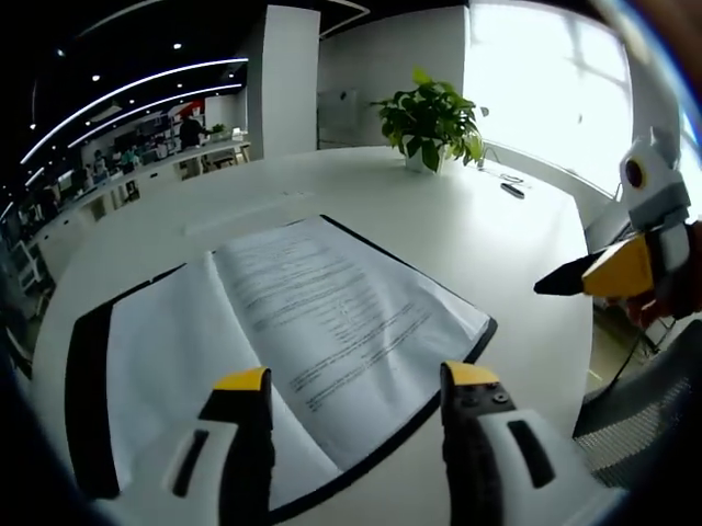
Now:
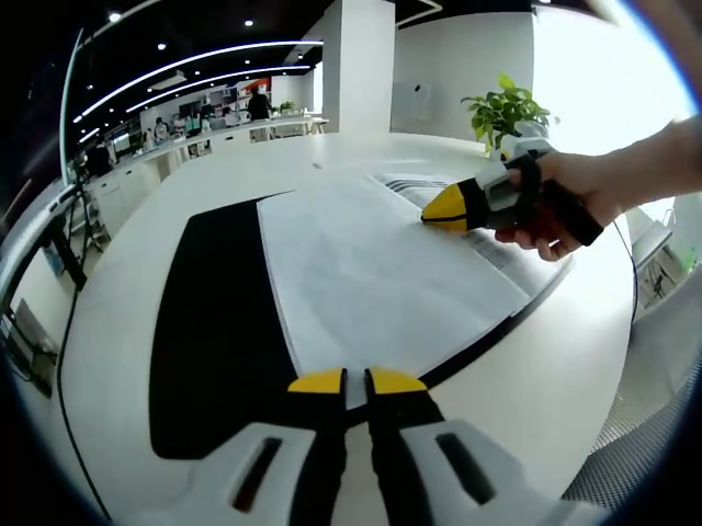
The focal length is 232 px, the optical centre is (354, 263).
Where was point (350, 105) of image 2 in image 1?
[274, 123]
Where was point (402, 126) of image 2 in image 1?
[330, 137]
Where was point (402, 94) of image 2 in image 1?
[328, 104]
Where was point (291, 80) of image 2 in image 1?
[223, 100]
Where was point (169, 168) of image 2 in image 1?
[102, 213]
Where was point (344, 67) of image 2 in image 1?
[267, 84]
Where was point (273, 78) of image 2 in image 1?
[206, 99]
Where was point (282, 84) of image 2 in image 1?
[215, 105]
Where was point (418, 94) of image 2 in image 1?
[344, 102]
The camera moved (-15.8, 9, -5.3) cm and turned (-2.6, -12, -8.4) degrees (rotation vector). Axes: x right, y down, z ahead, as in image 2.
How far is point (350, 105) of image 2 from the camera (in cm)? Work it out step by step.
In image 1: (274, 123)
Lens distortion: too large to triangulate
Depth ≈ 234.3 cm
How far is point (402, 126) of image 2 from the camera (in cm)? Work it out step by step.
In image 1: (330, 137)
Lens distortion: too large to triangulate
Depth ≈ 316.6 cm
